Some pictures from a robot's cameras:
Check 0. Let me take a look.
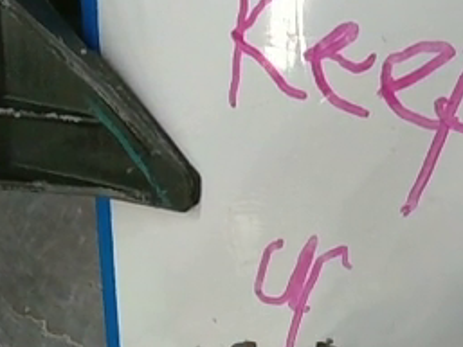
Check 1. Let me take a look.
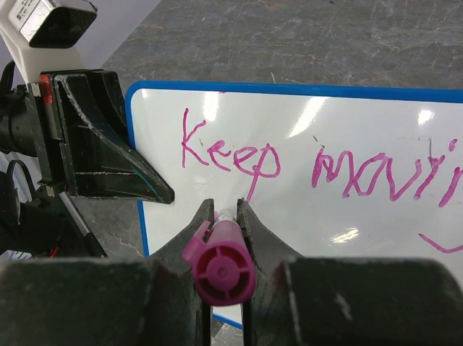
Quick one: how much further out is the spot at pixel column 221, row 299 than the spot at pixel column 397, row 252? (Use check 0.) The spot at pixel column 221, row 299 is farther by 4.0 cm.
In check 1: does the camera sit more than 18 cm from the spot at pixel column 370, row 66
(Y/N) Y
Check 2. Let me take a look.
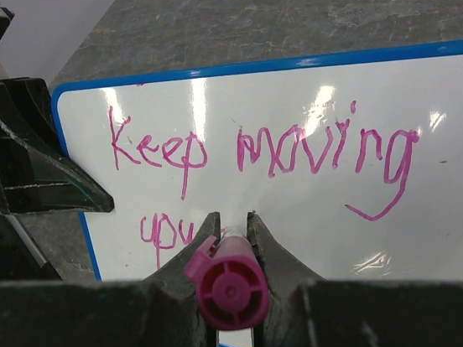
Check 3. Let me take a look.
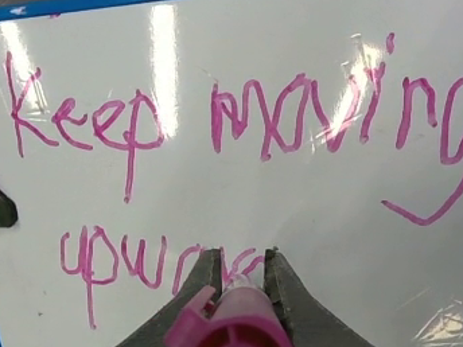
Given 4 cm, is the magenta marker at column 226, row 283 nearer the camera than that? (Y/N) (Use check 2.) N
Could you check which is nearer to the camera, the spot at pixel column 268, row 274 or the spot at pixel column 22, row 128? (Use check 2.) the spot at pixel column 268, row 274
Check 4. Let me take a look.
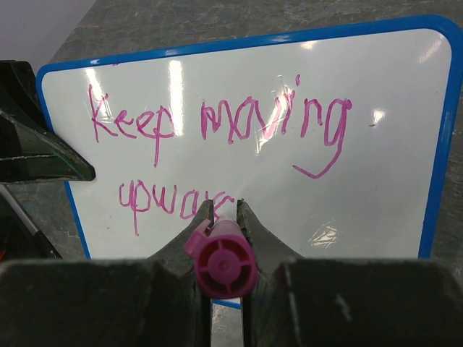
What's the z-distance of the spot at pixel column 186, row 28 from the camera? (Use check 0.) 20.8 cm.
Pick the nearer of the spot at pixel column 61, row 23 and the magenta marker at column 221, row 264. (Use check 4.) It's the magenta marker at column 221, row 264.
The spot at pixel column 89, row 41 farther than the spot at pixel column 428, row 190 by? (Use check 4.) The spot at pixel column 89, row 41 sits 37.6 cm further back.
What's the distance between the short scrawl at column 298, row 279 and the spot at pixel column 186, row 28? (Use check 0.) About 7.9 cm, straight-line.
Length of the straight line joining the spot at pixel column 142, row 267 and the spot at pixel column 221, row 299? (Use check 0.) Approximately 3.2 cm.
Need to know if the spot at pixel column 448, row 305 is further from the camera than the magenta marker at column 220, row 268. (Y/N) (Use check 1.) N
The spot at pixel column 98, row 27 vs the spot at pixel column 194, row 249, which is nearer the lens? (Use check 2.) It looks like the spot at pixel column 194, row 249 is nearer.
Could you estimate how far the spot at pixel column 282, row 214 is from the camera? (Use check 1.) Approximately 19.9 cm.
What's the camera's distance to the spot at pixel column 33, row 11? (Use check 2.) Maybe 60.4 cm.
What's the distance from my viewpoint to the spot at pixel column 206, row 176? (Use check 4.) Looks like 21.2 cm.
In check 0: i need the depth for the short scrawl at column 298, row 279 Roughly 20.7 cm from the viewpoint.
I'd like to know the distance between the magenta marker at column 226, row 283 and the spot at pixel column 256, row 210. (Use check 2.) Roughly 13.6 cm in a straight line.
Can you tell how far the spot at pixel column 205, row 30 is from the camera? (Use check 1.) Roughly 48.0 cm from the viewpoint.
